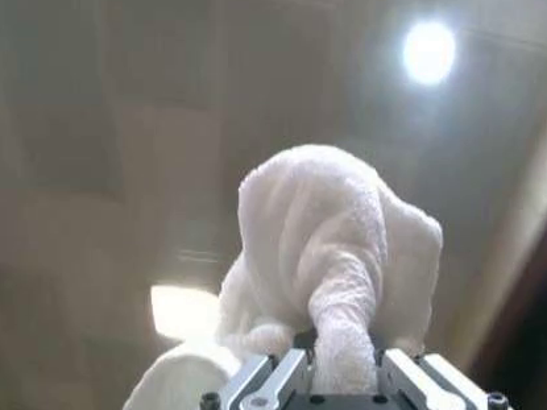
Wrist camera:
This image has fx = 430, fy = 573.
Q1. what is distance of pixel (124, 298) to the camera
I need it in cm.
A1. 151.7 centimeters

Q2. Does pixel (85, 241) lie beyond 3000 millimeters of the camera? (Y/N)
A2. N

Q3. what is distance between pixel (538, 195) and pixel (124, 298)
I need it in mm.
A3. 1306 millimeters

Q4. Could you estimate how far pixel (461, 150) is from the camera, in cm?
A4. 110.5 centimeters

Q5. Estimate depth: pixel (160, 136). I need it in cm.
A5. 117.0 centimeters

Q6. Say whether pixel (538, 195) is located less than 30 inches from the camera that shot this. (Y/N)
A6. N

